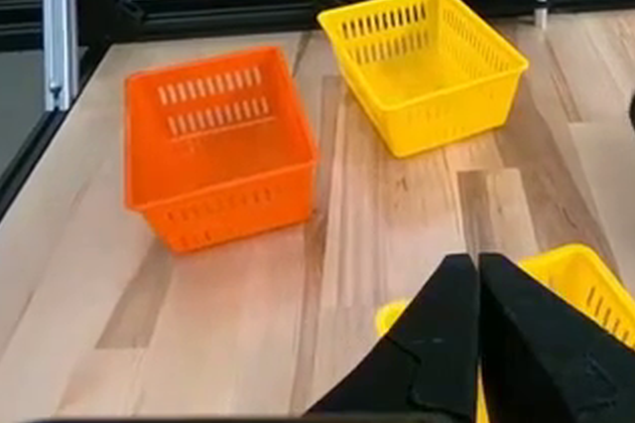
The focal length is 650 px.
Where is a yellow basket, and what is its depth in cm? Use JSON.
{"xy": [430, 65], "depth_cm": 56.1}
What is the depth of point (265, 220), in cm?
41.4
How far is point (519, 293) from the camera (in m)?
0.09
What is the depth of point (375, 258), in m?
0.40
